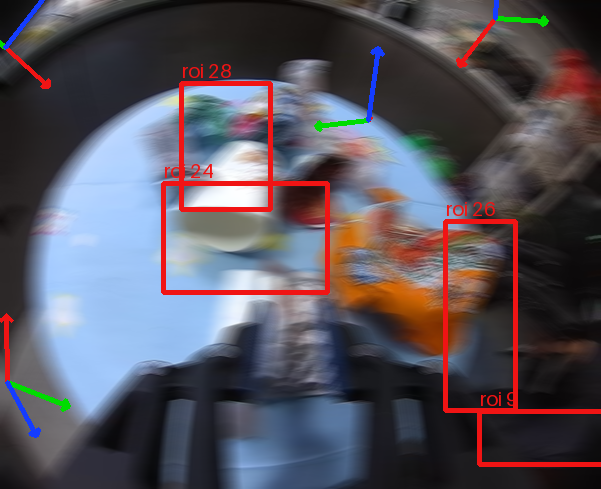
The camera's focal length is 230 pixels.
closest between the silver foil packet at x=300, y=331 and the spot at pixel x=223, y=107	the silver foil packet at x=300, y=331
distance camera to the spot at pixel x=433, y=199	27.9 centimeters
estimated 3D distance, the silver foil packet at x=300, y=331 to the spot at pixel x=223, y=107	21.4 centimeters
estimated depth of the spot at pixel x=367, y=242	16.0 centimeters
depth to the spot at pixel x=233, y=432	10.1 centimeters
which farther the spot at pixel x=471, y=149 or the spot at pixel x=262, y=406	the spot at pixel x=471, y=149
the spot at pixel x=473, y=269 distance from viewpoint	13.1 centimeters
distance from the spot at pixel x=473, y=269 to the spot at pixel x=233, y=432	19.1 centimeters
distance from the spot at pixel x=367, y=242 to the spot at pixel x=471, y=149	135.7 centimeters
